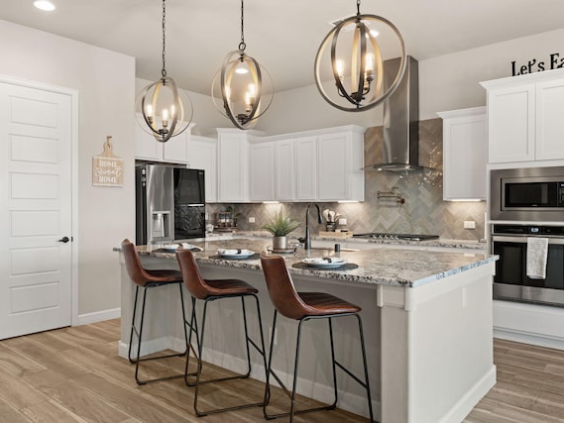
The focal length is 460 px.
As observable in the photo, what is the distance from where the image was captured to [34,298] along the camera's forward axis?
452 cm

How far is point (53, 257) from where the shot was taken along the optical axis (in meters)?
4.64

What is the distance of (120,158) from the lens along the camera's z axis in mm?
5160

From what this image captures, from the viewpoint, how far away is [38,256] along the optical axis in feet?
14.9

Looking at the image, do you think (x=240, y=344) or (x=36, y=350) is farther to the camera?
(x=36, y=350)

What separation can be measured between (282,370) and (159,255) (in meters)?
1.25

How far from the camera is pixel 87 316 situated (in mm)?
4900

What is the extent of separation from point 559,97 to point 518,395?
254cm

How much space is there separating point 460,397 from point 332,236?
3.05 metres

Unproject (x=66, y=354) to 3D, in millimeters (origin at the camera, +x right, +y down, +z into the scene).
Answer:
(-1817, 1207, 3902)

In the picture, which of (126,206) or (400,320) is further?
(126,206)

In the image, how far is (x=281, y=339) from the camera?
3.07 metres

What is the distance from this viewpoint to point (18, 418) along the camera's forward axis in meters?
2.71

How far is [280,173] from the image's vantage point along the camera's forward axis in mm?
6361

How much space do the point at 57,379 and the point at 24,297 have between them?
1489mm

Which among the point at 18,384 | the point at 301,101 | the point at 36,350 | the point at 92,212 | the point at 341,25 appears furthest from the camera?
the point at 301,101

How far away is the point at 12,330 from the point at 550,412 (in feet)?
14.7

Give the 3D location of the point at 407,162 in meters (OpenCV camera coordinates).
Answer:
(1.42, -0.55, 5.11)

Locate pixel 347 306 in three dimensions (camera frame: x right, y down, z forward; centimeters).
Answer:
(34, 49, 235)

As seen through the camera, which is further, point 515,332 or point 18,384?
point 515,332

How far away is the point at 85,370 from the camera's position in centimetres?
349

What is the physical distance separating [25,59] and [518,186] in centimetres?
481

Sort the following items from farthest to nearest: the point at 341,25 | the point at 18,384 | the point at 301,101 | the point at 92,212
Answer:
the point at 301,101
the point at 92,212
the point at 18,384
the point at 341,25
